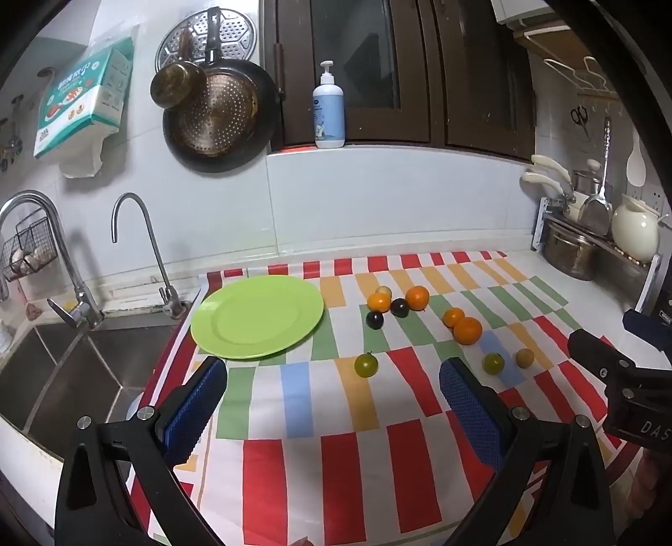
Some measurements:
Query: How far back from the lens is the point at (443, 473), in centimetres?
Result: approx. 17.5 cm
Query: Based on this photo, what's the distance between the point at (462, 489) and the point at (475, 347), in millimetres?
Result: approx. 204 mm
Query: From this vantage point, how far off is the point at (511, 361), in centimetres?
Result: approx. 27.9 cm
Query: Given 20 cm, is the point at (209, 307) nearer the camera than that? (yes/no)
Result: no
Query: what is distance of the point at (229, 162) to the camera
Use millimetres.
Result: approx. 399 mm
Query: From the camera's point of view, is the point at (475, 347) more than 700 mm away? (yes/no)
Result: no
